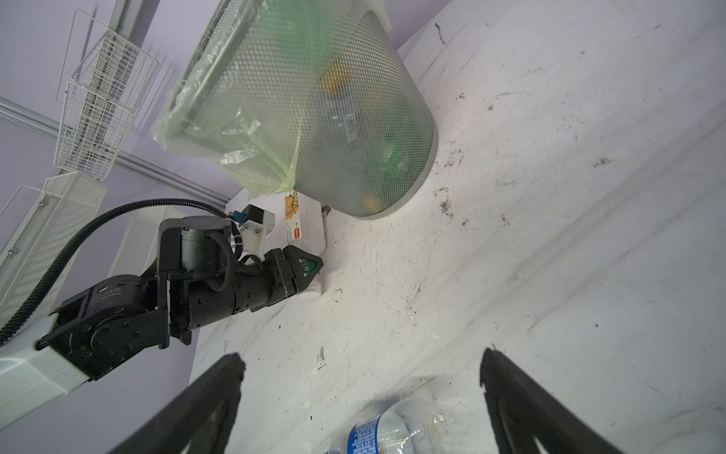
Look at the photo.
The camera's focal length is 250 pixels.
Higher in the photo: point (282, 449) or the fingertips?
the fingertips
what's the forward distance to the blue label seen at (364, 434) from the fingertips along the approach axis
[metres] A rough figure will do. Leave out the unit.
0.08
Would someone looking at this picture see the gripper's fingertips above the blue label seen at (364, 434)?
yes
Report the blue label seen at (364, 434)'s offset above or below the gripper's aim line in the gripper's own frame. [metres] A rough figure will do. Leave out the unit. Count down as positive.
0.20
